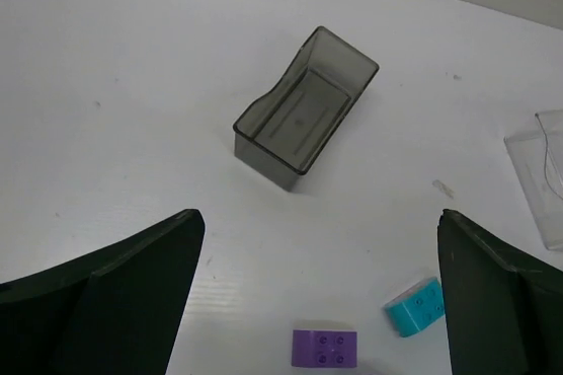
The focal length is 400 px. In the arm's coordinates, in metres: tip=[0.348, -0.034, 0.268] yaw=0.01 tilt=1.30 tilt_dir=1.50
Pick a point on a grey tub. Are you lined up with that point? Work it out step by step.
Grey tub: pixel (305, 110)
Where the gripper would land if it went straight down: (244, 296)
Error right in the image ≈ 0.051 m
Error up in the image ≈ 0.206 m
Image right, in the arm's axes = (cos(yaw), sin(yaw)) = (cos(0.01), sin(0.01)) = (1.000, 0.010)
Image up, in the arm's axes = (-sin(yaw), cos(yaw)) = (-0.010, 1.000)
Move = error right * image right + error up * image up = 0.051 * (1.000, 0.010) + 0.206 * (-0.010, 1.000) = (0.049, 0.207) m
New position = tip + move = (0.348, -0.034) + (0.049, 0.207) = (0.397, 0.173) m
Length of the move = sqrt(0.049^2 + 0.207^2) = 0.213 m
Lined up (within 0.02 m)? 0.213 >= 0.02, so no
